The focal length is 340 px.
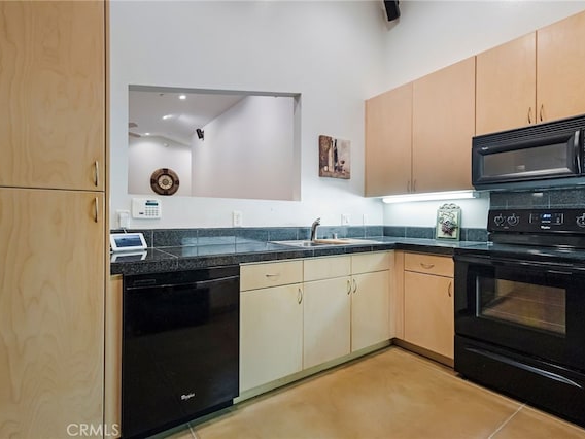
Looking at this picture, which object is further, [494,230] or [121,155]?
[494,230]

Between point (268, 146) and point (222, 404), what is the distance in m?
3.14

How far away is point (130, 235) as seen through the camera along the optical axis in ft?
7.00

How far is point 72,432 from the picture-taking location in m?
1.49

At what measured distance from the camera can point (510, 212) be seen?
2.53 metres

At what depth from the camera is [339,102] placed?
126 inches

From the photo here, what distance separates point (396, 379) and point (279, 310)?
98 cm

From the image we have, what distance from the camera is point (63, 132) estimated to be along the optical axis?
57.7 inches

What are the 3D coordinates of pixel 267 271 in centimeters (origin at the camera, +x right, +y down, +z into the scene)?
(-16, 32, 205)

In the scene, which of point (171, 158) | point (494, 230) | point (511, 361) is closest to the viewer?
point (511, 361)

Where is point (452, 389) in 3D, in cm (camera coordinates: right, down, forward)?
(104, 110, 220)

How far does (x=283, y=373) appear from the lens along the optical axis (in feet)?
7.01

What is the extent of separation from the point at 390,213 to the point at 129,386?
9.07ft

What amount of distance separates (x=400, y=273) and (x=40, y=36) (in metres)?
2.67

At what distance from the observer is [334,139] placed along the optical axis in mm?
3155

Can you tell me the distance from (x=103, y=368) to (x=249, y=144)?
12.5 ft

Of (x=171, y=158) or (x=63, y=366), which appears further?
(x=171, y=158)

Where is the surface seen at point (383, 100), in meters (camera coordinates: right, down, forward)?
(0.87, -1.13, 3.21)

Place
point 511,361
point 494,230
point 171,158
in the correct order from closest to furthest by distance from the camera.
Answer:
point 511,361 < point 494,230 < point 171,158

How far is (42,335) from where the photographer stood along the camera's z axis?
1.43 meters

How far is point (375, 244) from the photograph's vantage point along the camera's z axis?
264 centimetres

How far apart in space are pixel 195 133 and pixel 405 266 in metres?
6.29

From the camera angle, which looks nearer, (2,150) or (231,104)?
(2,150)
